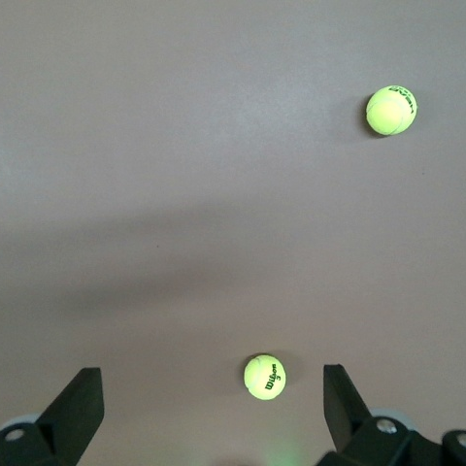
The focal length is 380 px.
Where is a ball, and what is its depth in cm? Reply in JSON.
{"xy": [264, 376], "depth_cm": 59.1}
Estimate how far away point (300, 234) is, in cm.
59.7
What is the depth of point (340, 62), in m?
0.544
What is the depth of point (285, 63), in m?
0.542
